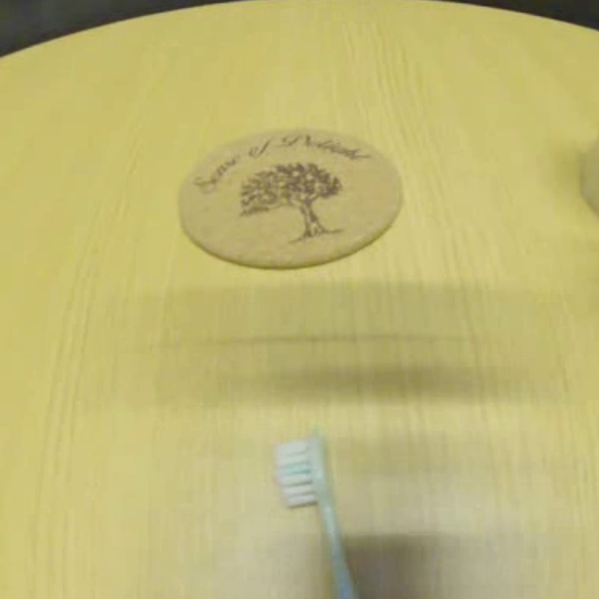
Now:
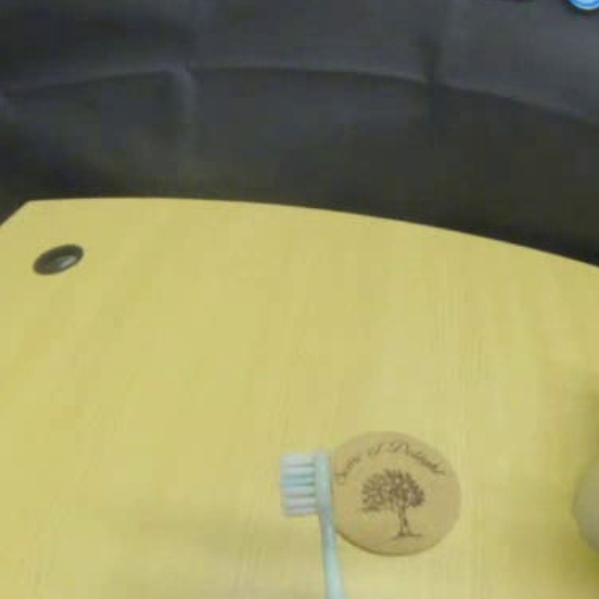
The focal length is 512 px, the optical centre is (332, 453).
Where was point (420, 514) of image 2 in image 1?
[337, 206]
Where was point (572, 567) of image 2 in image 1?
out of view
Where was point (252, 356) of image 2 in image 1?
[95, 112]
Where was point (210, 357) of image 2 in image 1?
[46, 130]
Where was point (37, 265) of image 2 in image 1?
out of view
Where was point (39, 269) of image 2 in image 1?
out of view
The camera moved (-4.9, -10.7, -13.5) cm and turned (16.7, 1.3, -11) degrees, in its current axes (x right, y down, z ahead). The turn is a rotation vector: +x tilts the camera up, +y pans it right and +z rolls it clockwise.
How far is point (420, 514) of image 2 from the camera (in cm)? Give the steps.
In image 1: (337, 206)
Lens distortion: too large to triangulate
Depth: about 36.2 cm
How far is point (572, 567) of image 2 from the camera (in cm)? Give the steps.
In image 1: out of view, so can't triangulate
Depth: about 34.8 cm
